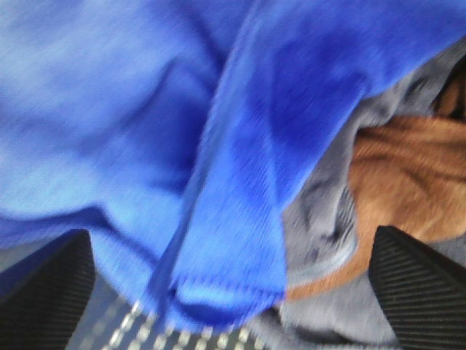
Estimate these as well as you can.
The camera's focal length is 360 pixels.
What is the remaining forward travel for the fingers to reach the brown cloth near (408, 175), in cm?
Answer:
About 4.8 cm along the axis.
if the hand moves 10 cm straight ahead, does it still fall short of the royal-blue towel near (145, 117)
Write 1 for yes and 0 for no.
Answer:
0
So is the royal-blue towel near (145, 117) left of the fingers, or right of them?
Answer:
Left for the royal-blue towel near (145, 117).
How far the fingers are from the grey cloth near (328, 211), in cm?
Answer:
Approximately 6.8 cm.
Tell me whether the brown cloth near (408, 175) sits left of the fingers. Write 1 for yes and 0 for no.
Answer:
0
